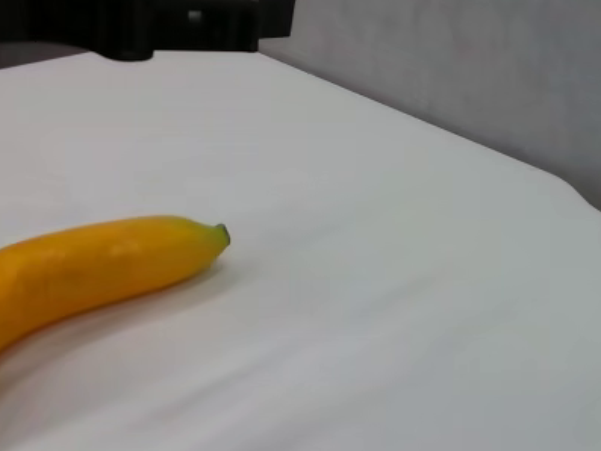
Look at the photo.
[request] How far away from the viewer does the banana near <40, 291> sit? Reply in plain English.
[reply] The estimated depth of the banana near <40, 291> from the camera is 43.8 cm.
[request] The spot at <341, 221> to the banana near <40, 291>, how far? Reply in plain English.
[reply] From the spot at <341, 221> to the banana near <40, 291> it is 19.2 cm.
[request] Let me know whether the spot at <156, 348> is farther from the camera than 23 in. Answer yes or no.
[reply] No.
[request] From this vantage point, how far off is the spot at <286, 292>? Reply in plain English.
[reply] From where the picture was taken, the spot at <286, 292> is about 48.6 cm away.
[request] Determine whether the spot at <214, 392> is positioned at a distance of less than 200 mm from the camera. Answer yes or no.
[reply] No.
